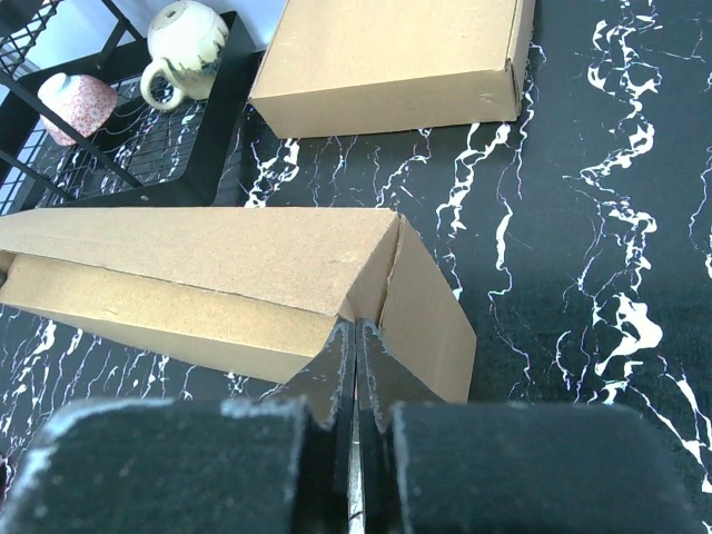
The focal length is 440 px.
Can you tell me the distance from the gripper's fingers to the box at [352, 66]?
About 0.327 meters.
